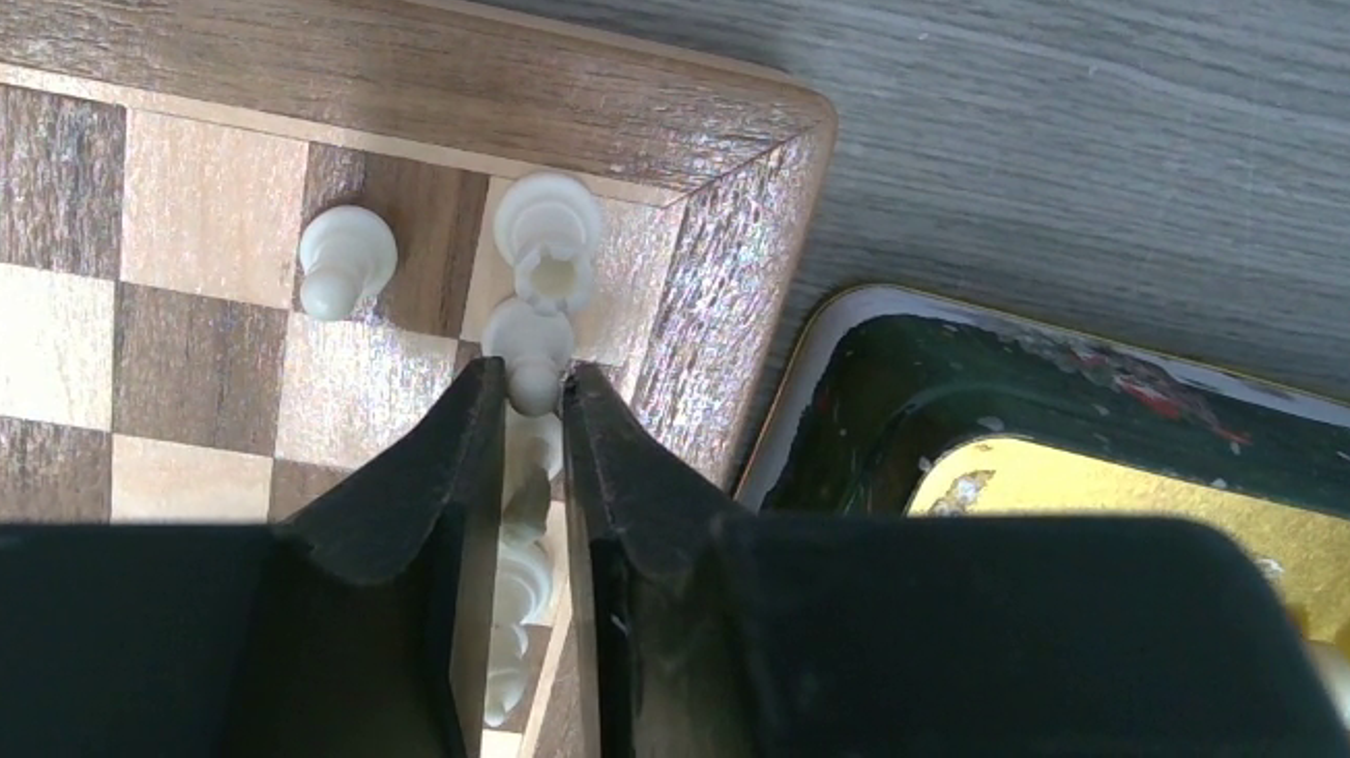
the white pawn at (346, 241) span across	0.6 in.
